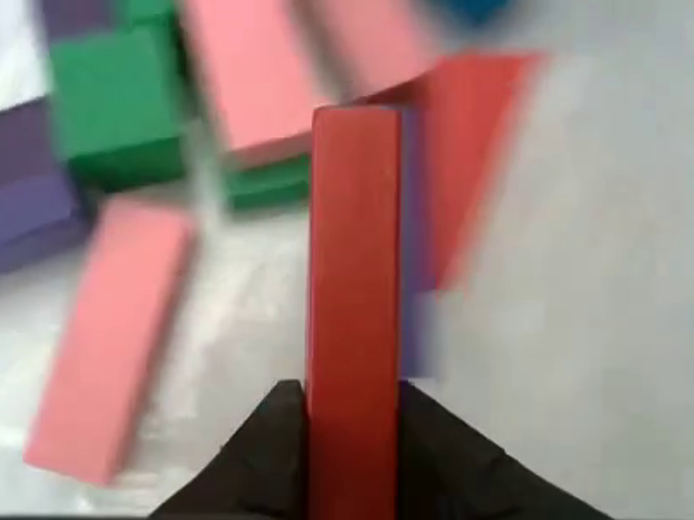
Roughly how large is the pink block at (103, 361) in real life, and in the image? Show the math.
Physical size ~ 7.2 cm
Endpoints: (68, 474), (154, 203)
Apparent size = sqrt((154 - 68)**2 + (474 - 203)**2) = 284 px
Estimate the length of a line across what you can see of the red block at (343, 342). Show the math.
Physical size ~ 1.3 cm
Endpoints: (309, 342), (397, 343)
Apparent size = sqrt((397 - 309)**2 + (343 - 342)**2) = 88 px
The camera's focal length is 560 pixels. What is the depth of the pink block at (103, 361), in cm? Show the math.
Distance = focal length * physical size / apparent size = 560 * 7.2 / 284 = 14.2 cm
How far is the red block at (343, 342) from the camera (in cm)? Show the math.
Distance = focal length * physical size / apparent size = 560 * 1.3 / 88 = 8.3 cm
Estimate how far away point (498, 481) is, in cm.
6.7
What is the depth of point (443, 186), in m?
0.137
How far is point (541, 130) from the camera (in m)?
0.169
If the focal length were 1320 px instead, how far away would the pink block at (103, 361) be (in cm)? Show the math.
Distance = focal length * physical size / apparent size = 1320 * 7.2 / 284 = 33.5 cm
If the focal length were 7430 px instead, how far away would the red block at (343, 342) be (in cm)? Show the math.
Distance = focal length * physical size / apparent size = 7430 * 1.3 / 88 = 109.8 cm
